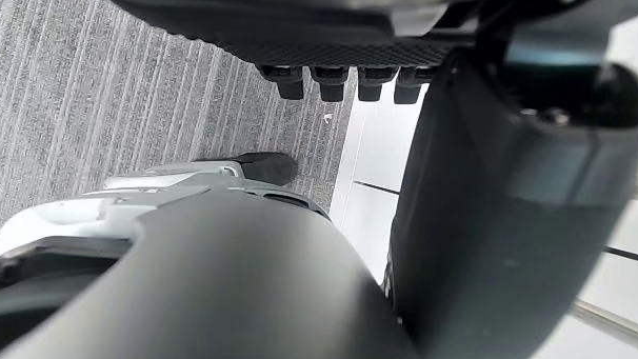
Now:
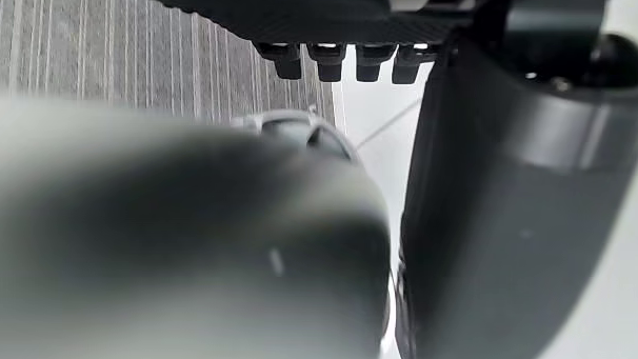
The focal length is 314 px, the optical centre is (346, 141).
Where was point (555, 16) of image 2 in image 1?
moved
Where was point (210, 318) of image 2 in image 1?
out of view
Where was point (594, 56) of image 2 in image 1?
on the gripper
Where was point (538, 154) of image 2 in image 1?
moved
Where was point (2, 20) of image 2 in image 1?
out of view
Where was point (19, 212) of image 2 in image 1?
out of view
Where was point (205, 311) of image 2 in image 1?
out of view
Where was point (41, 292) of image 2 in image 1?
out of view
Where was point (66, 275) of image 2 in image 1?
out of view
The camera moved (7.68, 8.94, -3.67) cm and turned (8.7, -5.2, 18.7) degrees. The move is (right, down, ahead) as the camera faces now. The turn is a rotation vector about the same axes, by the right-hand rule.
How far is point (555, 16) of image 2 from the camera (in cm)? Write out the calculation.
In image 1: it moved, so can't triangulate
Depth by eye ≈ 3.9 cm
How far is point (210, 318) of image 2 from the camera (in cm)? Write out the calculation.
In image 1: out of view, so can't triangulate
Depth by eye ≈ 6.1 cm
